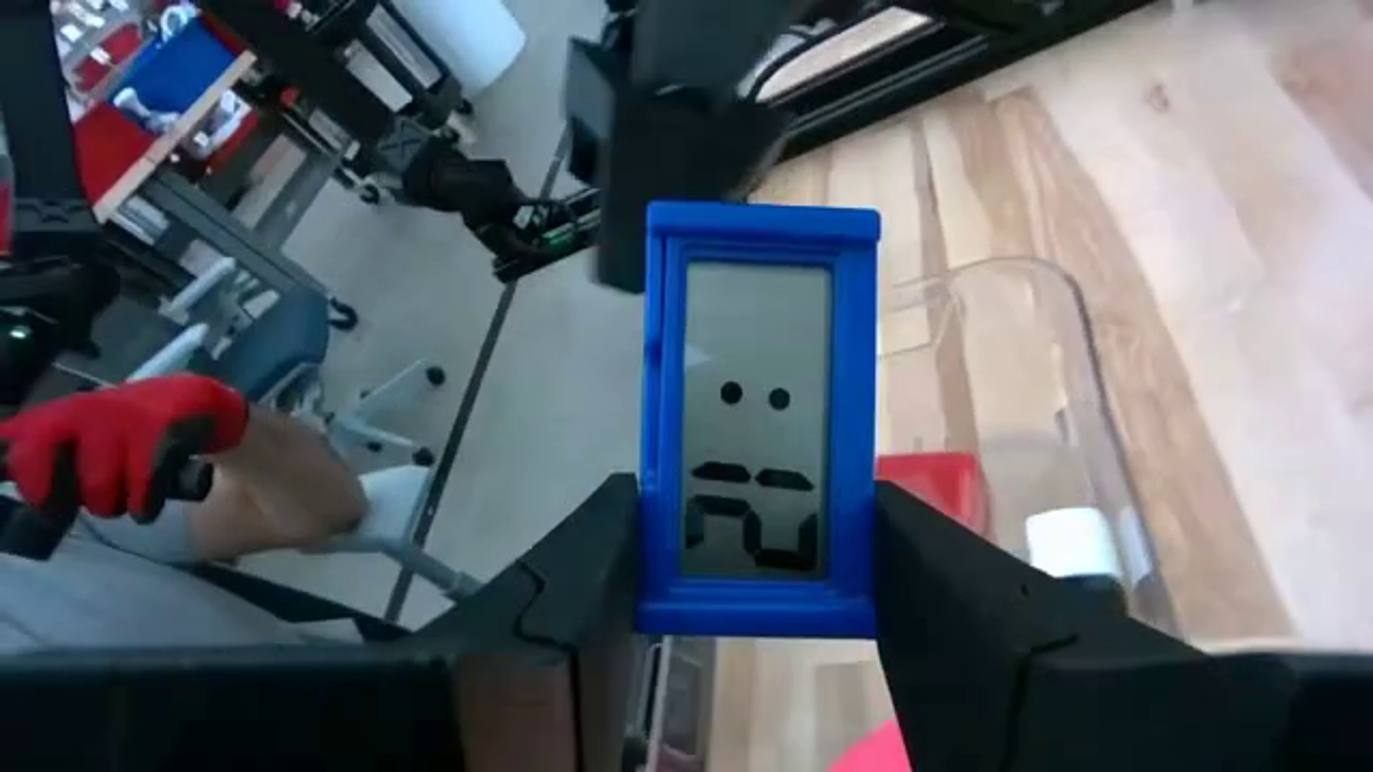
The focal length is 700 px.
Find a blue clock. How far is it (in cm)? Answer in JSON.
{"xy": [762, 419], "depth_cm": 9.9}
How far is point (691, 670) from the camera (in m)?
0.331
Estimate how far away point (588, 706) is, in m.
0.067
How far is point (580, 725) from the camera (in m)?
0.063
